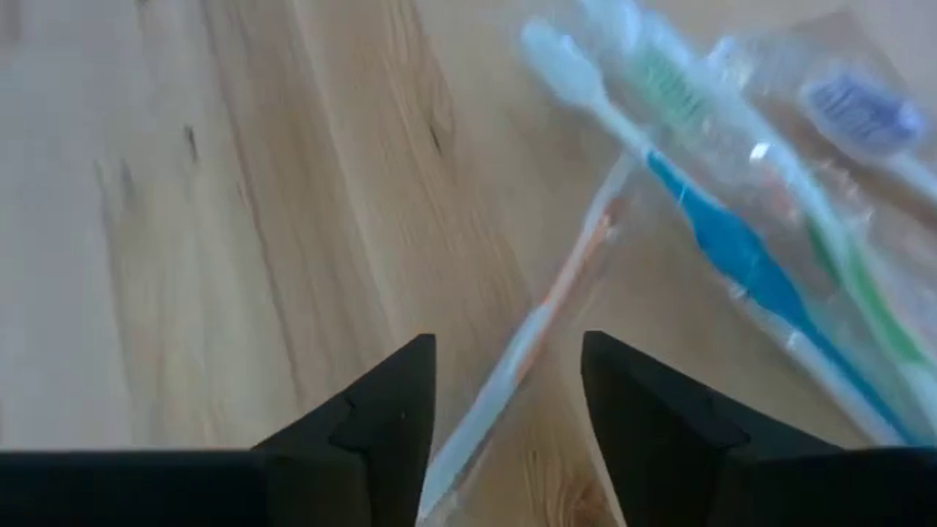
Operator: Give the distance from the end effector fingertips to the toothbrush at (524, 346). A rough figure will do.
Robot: Around 0.03 m to the toothbrush at (524, 346).
